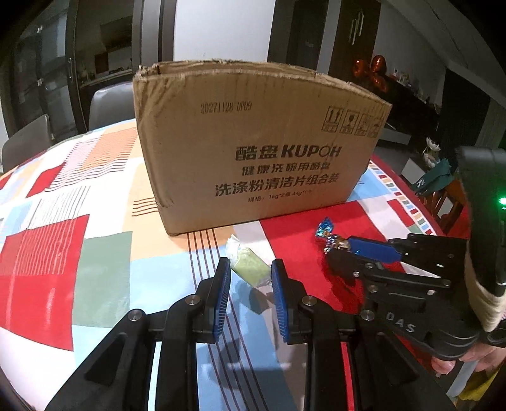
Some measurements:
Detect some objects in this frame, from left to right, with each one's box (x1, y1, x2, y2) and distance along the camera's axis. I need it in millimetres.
gray chair: [89, 82, 135, 131]; 411 mm
brown cardboard box: [133, 61, 391, 235]; 128 mm
red balloon: [352, 59, 369, 78]; 1599 mm
red balloon: [370, 73, 388, 93]; 1575 mm

